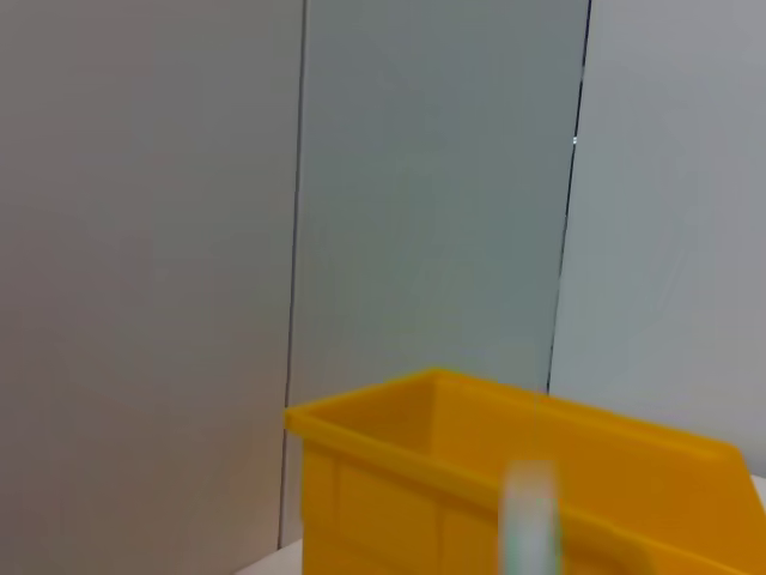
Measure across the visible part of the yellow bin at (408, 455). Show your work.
Physical size: about 22.5 cm
Edges: (303, 472), (747, 472)
Size in pixels = 747 - 303 = 444 px
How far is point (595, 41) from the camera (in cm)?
74.8
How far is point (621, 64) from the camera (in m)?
0.738
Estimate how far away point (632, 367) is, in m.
0.769
